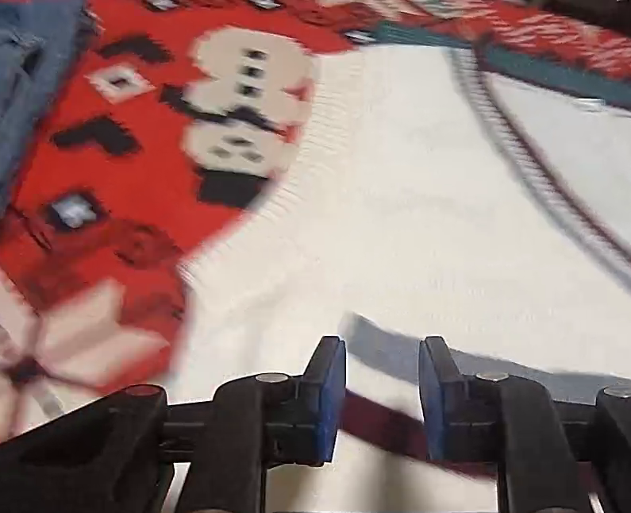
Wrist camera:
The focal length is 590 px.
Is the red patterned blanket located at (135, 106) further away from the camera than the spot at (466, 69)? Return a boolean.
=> false
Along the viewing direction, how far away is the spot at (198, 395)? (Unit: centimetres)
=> 18.3 cm
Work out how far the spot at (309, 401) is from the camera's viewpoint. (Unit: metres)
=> 0.104 m
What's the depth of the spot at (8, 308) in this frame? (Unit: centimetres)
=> 19.9 cm
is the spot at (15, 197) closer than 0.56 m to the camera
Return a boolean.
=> true
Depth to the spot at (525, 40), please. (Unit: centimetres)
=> 41.1 cm
